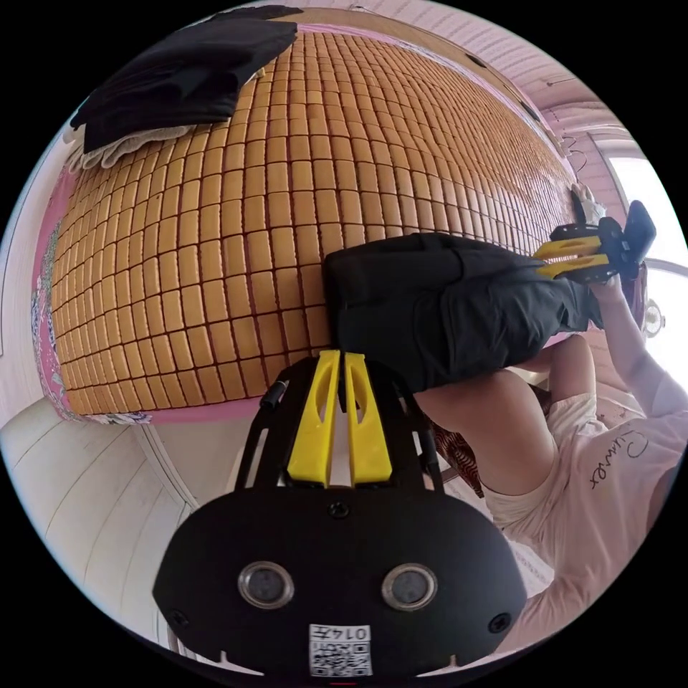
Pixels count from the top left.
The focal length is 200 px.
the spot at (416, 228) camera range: 8.8in
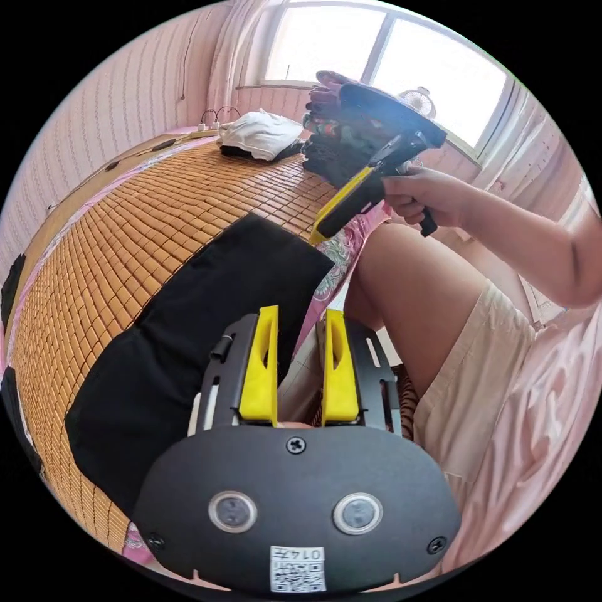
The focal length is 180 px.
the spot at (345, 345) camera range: 3.5in
